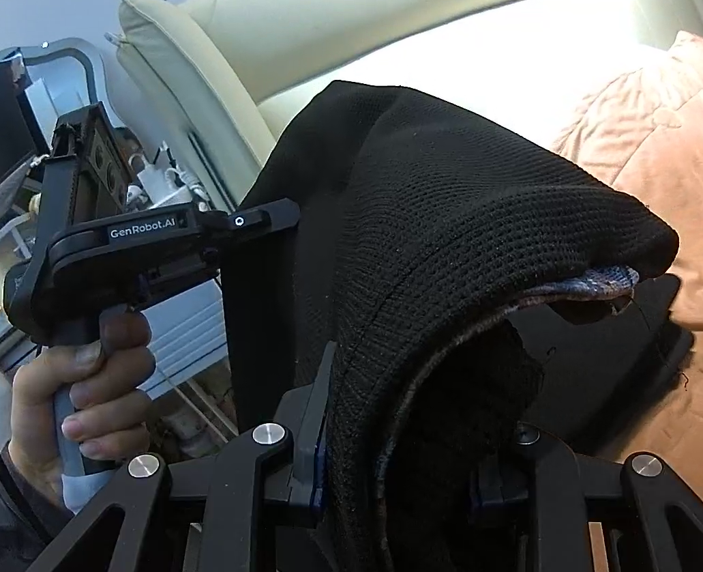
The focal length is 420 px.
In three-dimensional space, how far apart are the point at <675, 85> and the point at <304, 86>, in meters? Around 0.611 m.
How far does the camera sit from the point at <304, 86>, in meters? Depth: 0.679 m.
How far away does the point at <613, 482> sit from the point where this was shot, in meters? Estimated at 0.066 m.
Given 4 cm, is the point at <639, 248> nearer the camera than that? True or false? false
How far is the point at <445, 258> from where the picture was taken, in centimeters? 7.4 cm, roughly.
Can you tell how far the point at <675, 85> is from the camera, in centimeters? Approximately 47.7 cm.
